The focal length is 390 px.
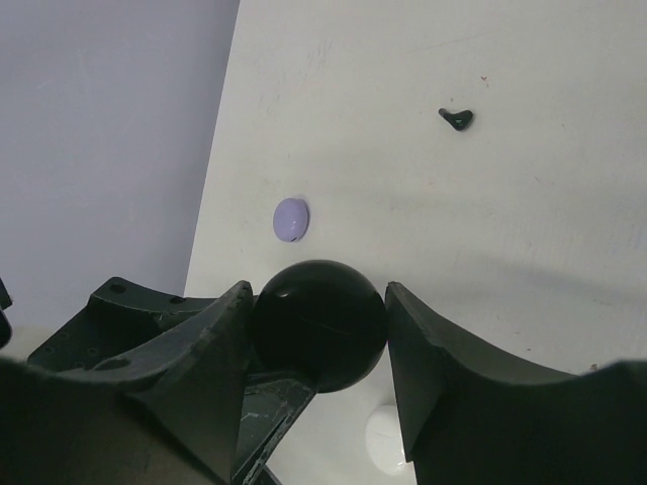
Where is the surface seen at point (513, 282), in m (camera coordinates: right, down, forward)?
(0.123, 0.024, 0.256)

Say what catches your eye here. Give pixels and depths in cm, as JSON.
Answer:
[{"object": "round black charging case", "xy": [319, 324], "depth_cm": 13.2}]

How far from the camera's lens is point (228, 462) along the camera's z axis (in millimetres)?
109

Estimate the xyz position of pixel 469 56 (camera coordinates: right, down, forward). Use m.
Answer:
(0.112, -0.146, 0.302)

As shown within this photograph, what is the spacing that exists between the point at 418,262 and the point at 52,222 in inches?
22.92

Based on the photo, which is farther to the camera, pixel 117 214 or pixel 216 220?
pixel 117 214

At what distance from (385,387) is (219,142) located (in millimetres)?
480

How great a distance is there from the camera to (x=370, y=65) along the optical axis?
15.25 inches

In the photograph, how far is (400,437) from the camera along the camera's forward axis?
11.35 inches

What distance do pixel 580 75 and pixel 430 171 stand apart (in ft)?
0.379

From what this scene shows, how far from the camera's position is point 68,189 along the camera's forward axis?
0.613 meters

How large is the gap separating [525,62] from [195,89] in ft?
1.957

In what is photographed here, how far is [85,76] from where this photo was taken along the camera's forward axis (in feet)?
1.969

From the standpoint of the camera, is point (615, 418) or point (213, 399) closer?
point (615, 418)

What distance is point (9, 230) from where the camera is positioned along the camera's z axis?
577mm

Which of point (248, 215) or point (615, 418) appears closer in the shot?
point (615, 418)

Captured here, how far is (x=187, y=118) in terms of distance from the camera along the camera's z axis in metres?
0.709

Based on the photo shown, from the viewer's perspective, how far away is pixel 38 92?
0.569 metres
